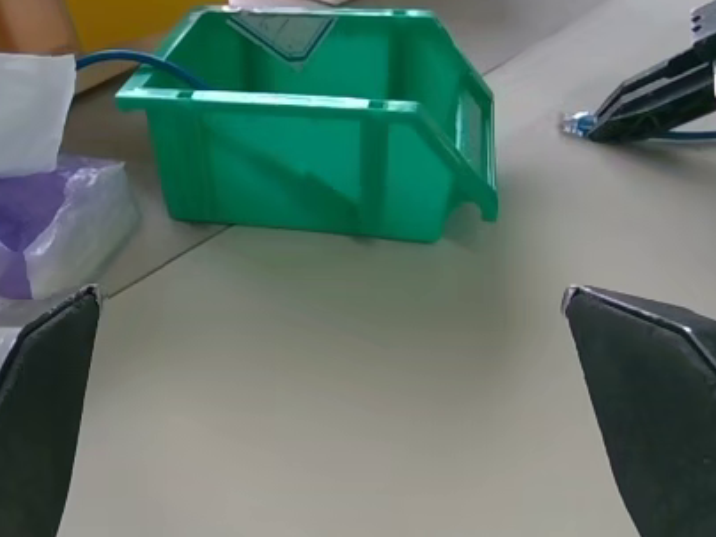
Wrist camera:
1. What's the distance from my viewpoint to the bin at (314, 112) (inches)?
The depth is 11.8 in.
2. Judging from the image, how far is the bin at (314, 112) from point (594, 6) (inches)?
Roughly 14.6 in.
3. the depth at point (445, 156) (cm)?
Estimated at 31.3 cm.
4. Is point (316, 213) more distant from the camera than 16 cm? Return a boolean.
true
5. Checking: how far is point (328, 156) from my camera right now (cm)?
I'd estimate 31.9 cm.
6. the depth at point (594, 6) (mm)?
Estimated at 577 mm.
